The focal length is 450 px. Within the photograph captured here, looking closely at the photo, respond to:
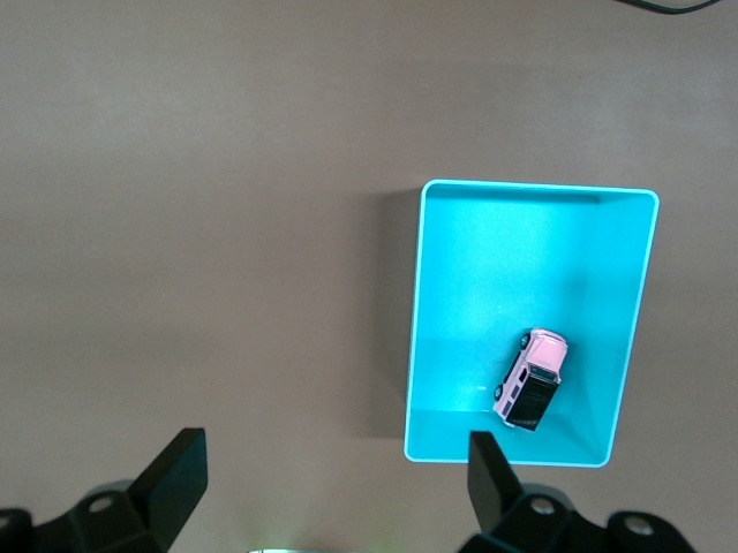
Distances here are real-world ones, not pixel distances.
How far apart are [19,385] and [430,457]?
53.8 cm

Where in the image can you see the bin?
[421, 334]

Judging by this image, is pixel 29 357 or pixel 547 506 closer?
pixel 547 506

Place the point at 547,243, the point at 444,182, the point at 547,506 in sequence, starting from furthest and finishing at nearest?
the point at 547,243
the point at 444,182
the point at 547,506

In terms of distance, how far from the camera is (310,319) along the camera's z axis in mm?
556

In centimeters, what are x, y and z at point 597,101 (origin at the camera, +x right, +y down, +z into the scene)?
(25.0, -19.6, 49.0)

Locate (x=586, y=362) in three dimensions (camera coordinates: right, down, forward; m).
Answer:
(0.254, 0.100, 0.527)

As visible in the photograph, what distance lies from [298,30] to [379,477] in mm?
562

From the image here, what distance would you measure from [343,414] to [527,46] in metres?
0.488

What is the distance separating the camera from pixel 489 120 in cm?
49.6

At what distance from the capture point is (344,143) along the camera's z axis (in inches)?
19.72

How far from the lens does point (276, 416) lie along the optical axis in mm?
589

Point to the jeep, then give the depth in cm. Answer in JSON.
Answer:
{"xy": [529, 378], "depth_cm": 51.5}

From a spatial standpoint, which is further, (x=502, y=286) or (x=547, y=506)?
(x=502, y=286)

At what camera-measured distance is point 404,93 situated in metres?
0.488

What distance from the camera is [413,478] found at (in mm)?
609

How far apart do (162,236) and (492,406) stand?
46.2 cm

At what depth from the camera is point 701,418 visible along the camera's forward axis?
0.583 m

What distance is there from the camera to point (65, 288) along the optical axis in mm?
547
